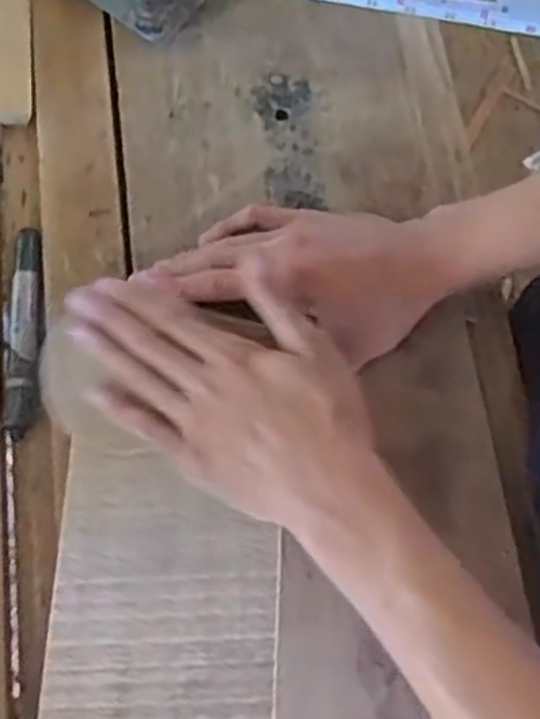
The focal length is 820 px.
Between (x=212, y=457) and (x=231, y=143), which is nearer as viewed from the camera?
(x=212, y=457)

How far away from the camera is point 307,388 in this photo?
426 mm

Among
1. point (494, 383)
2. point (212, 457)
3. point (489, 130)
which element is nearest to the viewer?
point (212, 457)

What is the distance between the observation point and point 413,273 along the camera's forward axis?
0.466 meters

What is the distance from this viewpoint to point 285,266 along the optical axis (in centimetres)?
46.1

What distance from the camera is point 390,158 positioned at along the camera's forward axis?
541 millimetres

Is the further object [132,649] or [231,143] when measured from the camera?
[231,143]

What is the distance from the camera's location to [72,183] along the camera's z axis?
0.537 meters

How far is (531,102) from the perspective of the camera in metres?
1.425

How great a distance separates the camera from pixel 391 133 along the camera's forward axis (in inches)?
21.30

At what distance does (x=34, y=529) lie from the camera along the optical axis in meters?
0.524

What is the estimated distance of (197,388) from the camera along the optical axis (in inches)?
17.83

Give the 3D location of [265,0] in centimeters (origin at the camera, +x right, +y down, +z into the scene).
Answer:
(-0.3, -24.7, 53.3)

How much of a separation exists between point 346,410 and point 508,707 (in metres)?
0.139

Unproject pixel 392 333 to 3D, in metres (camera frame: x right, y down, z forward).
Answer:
(0.071, -0.017, 0.484)

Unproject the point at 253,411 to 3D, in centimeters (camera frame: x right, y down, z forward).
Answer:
(-0.9, 2.5, 43.4)

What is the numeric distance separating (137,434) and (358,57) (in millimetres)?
287

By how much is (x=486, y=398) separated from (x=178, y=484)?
19.2 cm

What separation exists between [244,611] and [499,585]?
0.137 m

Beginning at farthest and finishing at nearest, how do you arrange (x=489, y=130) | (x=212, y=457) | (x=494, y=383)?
(x=489, y=130) > (x=494, y=383) > (x=212, y=457)

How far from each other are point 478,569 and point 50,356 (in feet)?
0.864

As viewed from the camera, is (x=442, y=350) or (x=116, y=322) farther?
(x=442, y=350)

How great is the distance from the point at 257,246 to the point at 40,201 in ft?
0.548
